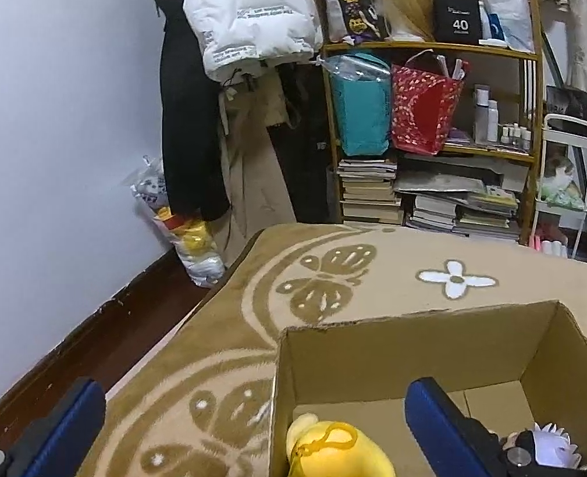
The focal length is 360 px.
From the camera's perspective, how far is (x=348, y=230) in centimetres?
65.0

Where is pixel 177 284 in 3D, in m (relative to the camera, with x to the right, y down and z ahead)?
(-0.461, 0.180, 1.368)

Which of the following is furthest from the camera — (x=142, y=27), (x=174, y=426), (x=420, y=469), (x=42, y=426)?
(x=142, y=27)

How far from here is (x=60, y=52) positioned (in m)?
0.804

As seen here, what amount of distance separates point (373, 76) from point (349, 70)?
75 millimetres

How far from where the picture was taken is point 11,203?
29.80 inches

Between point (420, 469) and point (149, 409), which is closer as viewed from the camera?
point (420, 469)

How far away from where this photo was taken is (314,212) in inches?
50.61

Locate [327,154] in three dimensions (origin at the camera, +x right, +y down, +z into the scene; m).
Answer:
(0.124, -0.298, 1.248)

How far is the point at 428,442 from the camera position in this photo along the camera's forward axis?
0.278 ft

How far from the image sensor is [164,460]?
10.87 inches

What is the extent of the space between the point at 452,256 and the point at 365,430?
0.333 meters

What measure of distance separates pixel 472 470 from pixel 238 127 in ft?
3.603

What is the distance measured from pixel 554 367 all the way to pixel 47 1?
1.346 m

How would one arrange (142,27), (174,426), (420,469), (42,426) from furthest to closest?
1. (142,27)
2. (174,426)
3. (420,469)
4. (42,426)

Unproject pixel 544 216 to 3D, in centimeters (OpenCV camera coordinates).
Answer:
(84.3, -9.7, 98.8)

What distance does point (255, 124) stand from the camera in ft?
3.598

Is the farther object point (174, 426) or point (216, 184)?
point (216, 184)

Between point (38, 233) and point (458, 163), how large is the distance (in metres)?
1.321

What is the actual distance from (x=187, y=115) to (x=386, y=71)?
23.65 inches

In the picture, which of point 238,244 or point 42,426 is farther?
point 238,244

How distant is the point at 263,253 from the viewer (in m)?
0.619

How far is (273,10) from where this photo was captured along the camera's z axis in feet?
2.457
